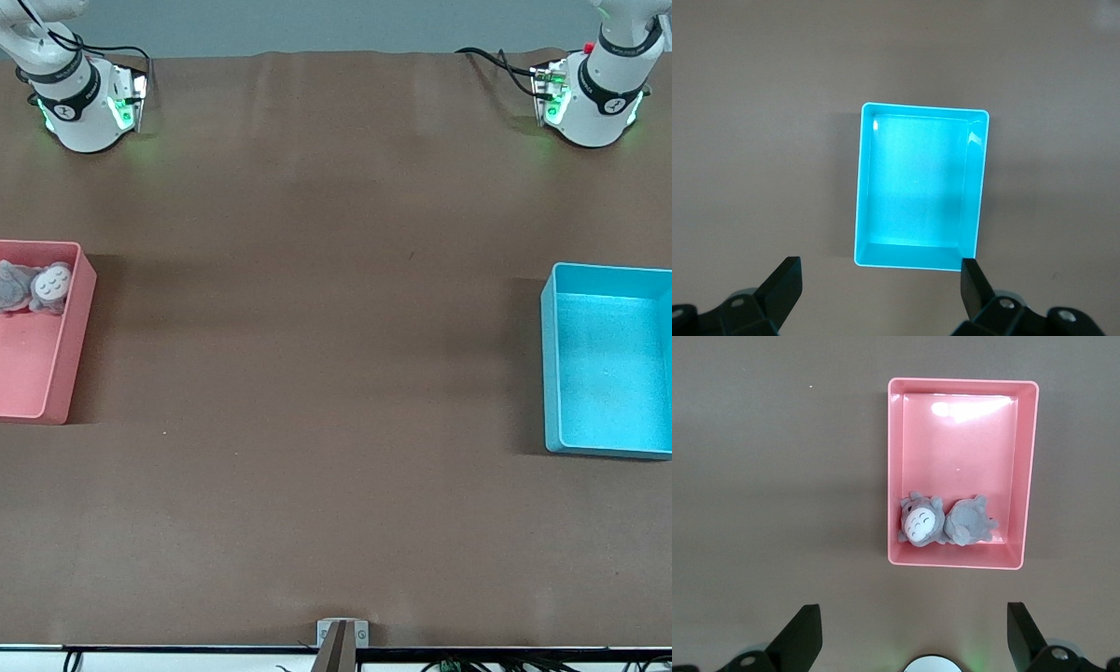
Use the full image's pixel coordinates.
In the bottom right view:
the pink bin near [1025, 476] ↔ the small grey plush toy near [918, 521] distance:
203 mm
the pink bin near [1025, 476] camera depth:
546 mm
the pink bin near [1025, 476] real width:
245 mm
